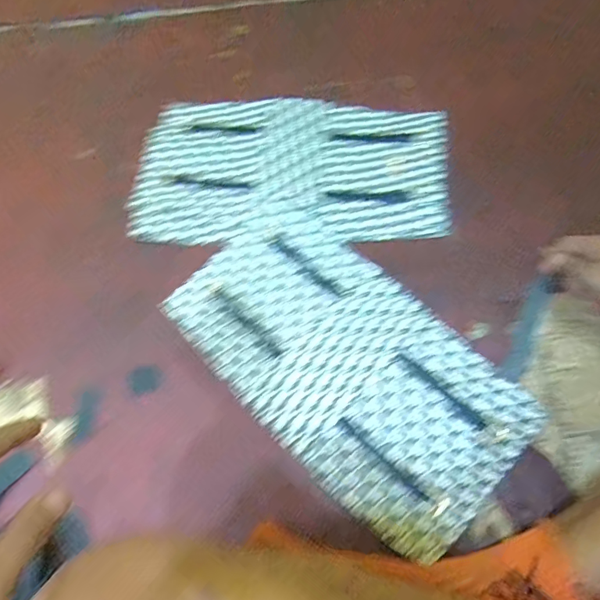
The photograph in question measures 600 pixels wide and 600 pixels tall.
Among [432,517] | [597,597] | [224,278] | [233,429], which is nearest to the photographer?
[597,597]

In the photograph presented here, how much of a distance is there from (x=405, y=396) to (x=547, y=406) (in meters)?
0.160

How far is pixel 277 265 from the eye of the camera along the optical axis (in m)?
0.616

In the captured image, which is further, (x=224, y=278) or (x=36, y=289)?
(x=36, y=289)

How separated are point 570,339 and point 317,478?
34.5 centimetres

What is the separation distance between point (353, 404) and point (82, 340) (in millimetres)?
611

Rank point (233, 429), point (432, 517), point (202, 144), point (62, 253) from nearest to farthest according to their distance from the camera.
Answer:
point (432, 517)
point (233, 429)
point (202, 144)
point (62, 253)

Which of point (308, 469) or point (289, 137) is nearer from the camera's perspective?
point (308, 469)

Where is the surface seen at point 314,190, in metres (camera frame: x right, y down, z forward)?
(0.020, -0.154, 0.649)

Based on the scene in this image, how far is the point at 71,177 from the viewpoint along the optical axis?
80.8 centimetres

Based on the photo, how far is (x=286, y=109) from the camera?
0.733m

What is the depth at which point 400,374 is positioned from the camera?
54.1 centimetres

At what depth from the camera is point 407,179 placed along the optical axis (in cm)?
65.7

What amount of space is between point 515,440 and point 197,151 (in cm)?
58.0

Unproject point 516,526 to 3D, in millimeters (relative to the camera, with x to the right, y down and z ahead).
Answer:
(223, 233, 476)

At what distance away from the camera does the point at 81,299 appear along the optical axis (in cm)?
88.5

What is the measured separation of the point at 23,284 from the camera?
0.849 meters

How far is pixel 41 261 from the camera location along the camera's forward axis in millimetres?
849

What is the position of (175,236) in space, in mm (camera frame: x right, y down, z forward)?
(-173, -88, 640)

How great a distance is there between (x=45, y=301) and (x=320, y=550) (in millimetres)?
698

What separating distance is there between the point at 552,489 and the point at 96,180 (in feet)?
2.668

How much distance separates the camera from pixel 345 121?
2.315ft
